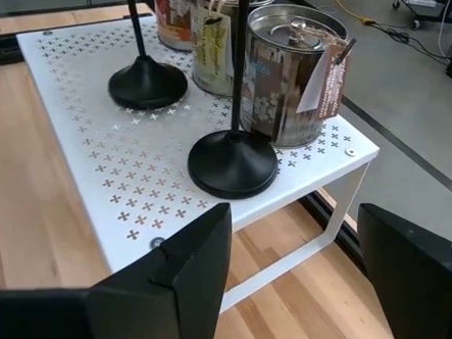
In this image, the stand located at (233, 157) sits on the gripper's left.
The axial distance from the jaws to the stand located at (233, 157) is 125 millimetres.
